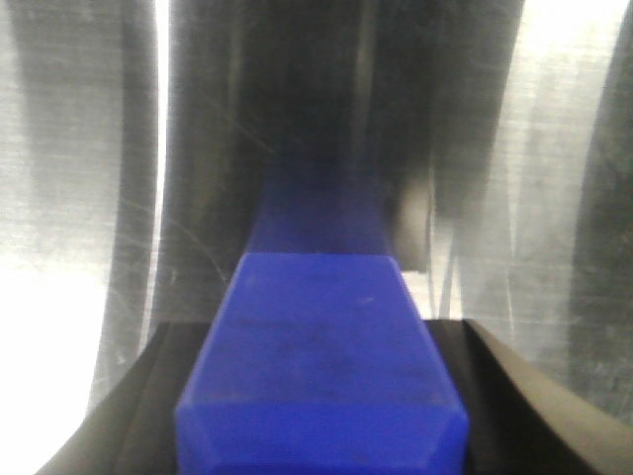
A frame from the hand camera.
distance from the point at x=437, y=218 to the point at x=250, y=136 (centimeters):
5.8
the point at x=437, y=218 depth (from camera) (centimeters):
14.0
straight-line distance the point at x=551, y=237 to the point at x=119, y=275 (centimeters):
12.7
